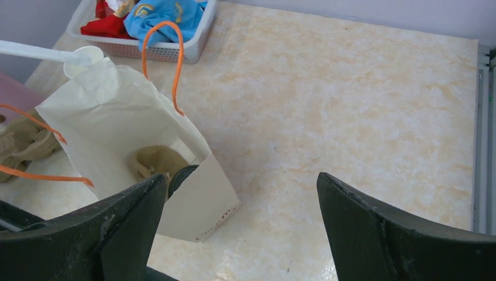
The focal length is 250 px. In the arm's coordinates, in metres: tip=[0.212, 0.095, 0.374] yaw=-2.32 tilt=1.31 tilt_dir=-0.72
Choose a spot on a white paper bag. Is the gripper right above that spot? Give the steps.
White paper bag: pixel (109, 111)
Spot straight below the gripper: (265, 234)
Error right in the image ≈ -0.228 m
Error up in the image ≈ 0.160 m
Image right, in the arm's axes = (cos(yaw), sin(yaw)) = (cos(-2.32), sin(-2.32)) = (-0.681, -0.732)
Image up, in the arm's axes = (-sin(yaw), cos(yaw)) = (0.732, -0.681)
Move = error right × image right + error up × image up = -0.228 × (-0.681, -0.732) + 0.160 × (0.732, -0.681) = (0.272, 0.058) m
New position = tip + move = (0.212, 0.095) + (0.272, 0.058) = (0.484, 0.153) m
Distance to move = √(0.272² + 0.058²) = 0.278 m
Lined up (within 0.02 m)? 0.278 ≥ 0.02, so no
